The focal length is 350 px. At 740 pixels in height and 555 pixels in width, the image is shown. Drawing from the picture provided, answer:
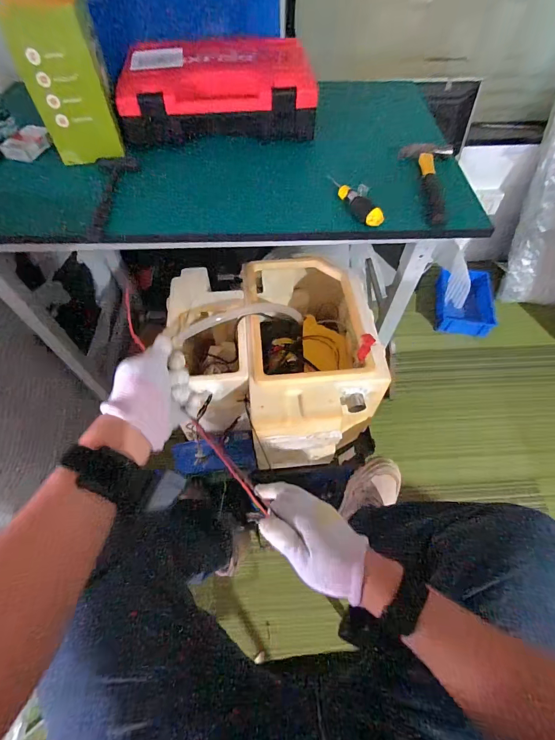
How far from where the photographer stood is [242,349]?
2.015 ft

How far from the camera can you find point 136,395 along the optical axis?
32.5cm

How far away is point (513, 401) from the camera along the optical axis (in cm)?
146.6

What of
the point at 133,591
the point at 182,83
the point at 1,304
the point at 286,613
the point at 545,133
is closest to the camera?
the point at 133,591

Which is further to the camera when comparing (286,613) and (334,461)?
(286,613)

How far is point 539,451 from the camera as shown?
55.51 inches

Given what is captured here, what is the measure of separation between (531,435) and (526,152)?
42.17 inches

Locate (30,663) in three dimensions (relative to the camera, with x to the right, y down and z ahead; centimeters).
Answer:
(-17.4, 20.7, 24.4)

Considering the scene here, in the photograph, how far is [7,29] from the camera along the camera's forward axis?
1.672ft

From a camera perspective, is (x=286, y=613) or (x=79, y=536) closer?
(x=79, y=536)

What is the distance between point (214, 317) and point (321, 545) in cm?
44.0

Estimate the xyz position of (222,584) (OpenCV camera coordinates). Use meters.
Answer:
(-0.140, 0.549, 0.883)

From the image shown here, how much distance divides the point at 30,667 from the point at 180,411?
0.228m

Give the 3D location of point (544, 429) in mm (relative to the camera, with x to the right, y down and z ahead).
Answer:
(1070, 240, 1379)

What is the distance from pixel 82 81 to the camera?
22.79 inches

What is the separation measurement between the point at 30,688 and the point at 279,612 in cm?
78.4

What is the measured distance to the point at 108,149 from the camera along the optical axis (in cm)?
65.7

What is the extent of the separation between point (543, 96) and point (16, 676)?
196.0 cm

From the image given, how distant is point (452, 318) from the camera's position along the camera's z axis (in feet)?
4.542

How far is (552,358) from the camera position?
134.7cm

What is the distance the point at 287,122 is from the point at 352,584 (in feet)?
2.475

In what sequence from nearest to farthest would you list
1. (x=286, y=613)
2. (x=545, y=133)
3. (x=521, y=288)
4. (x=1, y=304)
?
(x=1, y=304), (x=286, y=613), (x=545, y=133), (x=521, y=288)

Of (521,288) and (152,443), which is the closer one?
(152,443)
